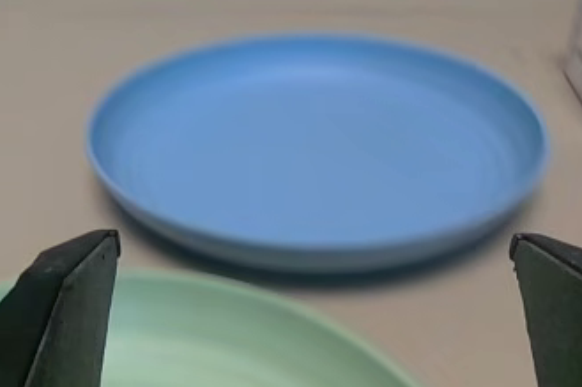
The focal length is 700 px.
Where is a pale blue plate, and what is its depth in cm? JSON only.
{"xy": [306, 154], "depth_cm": 30.9}
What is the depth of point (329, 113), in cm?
34.1
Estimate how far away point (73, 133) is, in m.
0.35
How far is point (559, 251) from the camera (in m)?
0.11
